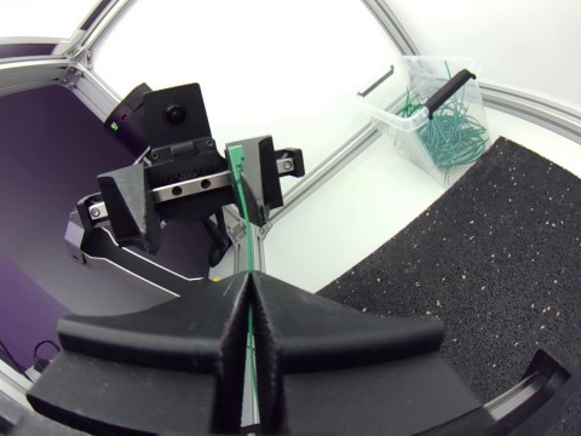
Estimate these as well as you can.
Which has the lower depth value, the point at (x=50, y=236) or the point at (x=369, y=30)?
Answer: The point at (x=369, y=30)
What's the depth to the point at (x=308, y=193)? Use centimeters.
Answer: Approximately 79.3 cm
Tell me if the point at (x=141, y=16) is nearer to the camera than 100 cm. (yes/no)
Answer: Yes
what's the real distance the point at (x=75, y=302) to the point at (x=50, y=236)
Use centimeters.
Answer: Approximately 38.1 cm
